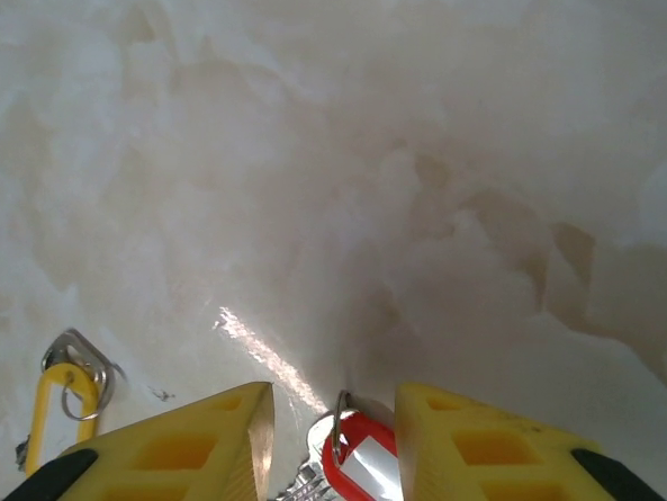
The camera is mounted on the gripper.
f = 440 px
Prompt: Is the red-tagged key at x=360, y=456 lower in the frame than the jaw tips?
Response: yes

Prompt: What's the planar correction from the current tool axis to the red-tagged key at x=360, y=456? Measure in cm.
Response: right by 1 cm, down by 3 cm

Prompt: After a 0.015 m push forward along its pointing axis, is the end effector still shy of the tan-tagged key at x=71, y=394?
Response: yes

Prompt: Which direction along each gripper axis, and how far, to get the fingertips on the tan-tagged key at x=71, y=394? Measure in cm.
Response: left by 8 cm, down by 3 cm, forward by 3 cm

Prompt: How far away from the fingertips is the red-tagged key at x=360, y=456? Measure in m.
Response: 0.03 m

